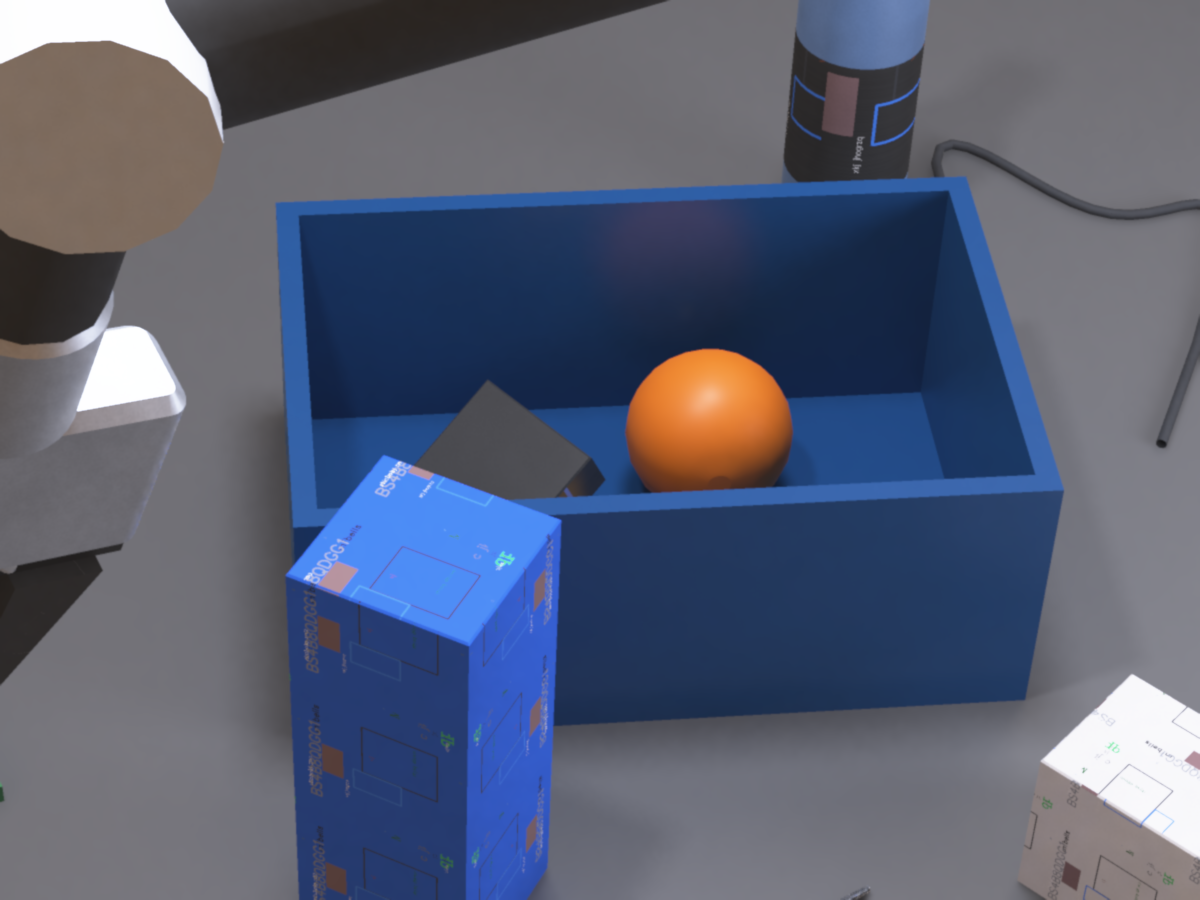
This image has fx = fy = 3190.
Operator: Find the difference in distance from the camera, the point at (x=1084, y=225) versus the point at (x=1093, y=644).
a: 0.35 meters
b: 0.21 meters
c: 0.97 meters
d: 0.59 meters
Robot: b
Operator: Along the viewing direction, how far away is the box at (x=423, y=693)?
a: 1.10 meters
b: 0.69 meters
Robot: a
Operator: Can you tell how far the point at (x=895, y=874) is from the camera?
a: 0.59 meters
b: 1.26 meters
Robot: b
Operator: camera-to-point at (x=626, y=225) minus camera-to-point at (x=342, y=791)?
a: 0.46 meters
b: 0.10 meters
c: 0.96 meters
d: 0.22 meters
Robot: d
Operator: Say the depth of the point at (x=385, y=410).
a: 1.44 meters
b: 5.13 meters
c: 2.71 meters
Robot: a
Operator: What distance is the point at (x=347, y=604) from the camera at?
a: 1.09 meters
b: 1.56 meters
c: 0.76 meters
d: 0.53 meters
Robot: a
